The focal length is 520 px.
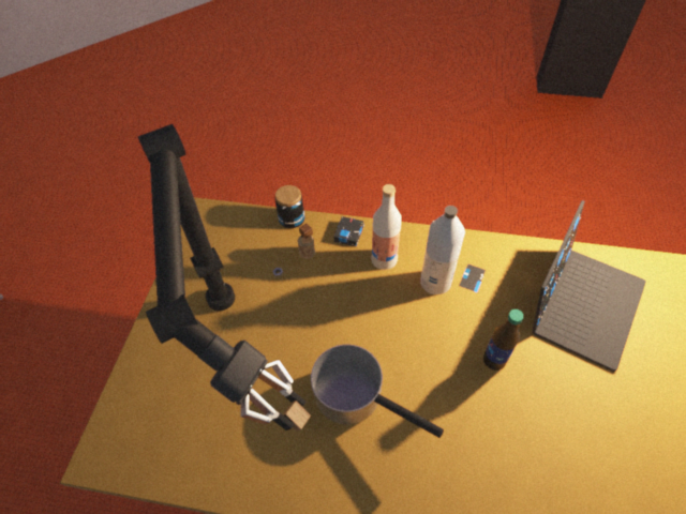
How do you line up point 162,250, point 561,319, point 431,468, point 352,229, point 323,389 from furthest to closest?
point 352,229 → point 561,319 → point 323,389 → point 431,468 → point 162,250

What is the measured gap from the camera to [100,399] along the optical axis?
1316 millimetres

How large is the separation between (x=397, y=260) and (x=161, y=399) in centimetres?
74.7

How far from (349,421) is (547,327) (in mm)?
585

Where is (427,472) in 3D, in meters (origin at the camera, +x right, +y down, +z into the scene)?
(0.192, 0.494, 1.194)

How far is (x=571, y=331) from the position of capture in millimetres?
1382

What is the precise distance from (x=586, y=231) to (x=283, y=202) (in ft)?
6.00

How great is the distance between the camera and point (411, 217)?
2.77 metres

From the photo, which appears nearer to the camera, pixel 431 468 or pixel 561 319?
pixel 431 468

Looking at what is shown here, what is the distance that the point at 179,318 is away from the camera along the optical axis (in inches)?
33.04

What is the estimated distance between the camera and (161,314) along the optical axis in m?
0.83

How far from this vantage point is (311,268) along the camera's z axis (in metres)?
1.54

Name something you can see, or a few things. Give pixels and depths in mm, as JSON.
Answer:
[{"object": "block", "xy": [296, 416], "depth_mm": 909}, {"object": "pot", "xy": [355, 388], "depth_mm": 1313}, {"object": "bottle", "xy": [442, 252], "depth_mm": 1316}, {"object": "jar", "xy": [289, 207], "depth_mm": 1549}]

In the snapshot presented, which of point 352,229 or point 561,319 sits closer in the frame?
point 561,319

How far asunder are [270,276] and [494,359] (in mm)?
661

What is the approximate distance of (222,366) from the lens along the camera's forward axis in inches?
34.06

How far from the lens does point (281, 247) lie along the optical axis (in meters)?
1.59

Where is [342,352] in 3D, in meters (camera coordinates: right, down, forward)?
(-0.001, 0.241, 1.313)
